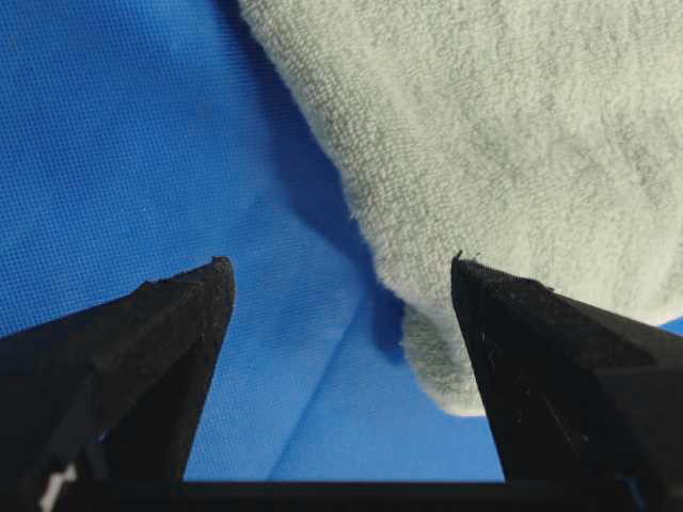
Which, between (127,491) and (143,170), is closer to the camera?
(127,491)

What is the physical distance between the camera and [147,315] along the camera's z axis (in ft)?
0.377

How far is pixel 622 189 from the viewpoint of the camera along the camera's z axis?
242 millimetres

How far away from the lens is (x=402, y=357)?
0.859ft

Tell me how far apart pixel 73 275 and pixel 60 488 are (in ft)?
0.430

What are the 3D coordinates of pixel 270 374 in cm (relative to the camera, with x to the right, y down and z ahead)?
(-2.1, 4.4, 24.2)

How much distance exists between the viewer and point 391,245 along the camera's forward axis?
20.2 centimetres

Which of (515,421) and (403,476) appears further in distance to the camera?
(403,476)

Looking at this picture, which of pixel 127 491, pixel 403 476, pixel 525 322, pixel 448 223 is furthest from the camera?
pixel 403 476

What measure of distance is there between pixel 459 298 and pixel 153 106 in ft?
0.361

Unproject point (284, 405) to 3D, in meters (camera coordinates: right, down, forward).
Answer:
(-0.016, 0.056, 0.247)

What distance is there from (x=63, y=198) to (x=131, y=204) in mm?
20

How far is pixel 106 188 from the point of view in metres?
0.205

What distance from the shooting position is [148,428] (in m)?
0.128

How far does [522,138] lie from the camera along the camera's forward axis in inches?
8.93

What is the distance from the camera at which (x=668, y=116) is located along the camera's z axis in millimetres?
254

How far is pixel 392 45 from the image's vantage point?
0.209 m

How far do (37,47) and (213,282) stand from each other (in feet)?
0.311

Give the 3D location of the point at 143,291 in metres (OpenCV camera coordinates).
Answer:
(-0.035, 0.008, 0.130)

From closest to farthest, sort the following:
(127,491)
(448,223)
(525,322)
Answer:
(127,491) < (525,322) < (448,223)

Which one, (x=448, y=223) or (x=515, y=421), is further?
(x=448, y=223)

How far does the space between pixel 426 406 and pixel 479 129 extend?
0.114 m

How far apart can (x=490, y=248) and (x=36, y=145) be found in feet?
0.454
